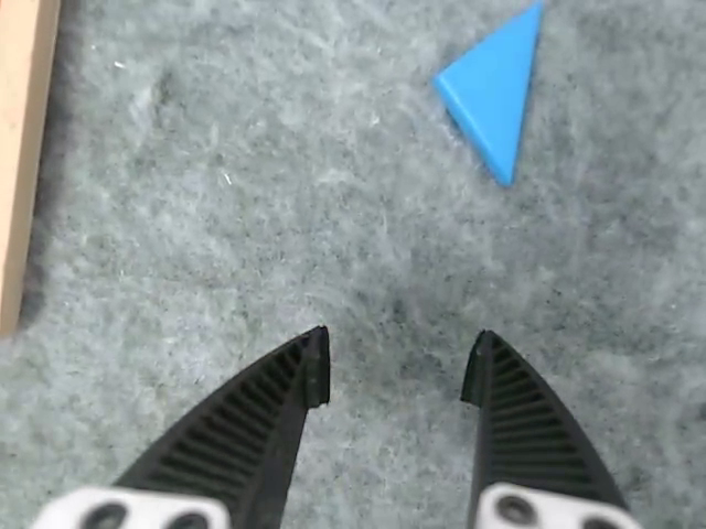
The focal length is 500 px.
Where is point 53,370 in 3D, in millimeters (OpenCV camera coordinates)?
(-85, 29, 137)

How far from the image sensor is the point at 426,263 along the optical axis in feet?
0.46

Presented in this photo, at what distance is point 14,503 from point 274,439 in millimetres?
102

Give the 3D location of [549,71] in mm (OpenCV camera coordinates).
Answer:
(52, -54, 139)

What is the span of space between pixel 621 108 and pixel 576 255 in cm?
4.3

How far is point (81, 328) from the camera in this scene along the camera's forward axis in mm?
137

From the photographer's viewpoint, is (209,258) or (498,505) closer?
(498,505)

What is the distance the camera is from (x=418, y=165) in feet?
0.45

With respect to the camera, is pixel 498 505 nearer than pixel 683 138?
Yes

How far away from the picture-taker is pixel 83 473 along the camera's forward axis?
0.458 ft

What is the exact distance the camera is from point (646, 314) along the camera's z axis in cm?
14.5

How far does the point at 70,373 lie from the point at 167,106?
0.08 meters

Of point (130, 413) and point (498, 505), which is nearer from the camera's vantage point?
point (498, 505)

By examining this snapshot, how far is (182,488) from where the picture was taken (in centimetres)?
7.8

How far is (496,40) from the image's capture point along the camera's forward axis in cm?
12.9

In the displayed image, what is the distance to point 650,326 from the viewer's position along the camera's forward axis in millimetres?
145

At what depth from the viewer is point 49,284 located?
0.14 meters

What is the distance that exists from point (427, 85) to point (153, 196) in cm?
8.0

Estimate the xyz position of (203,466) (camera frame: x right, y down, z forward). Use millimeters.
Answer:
(-26, 33, 82)

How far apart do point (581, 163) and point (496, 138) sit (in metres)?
0.03

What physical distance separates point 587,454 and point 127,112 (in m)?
0.13
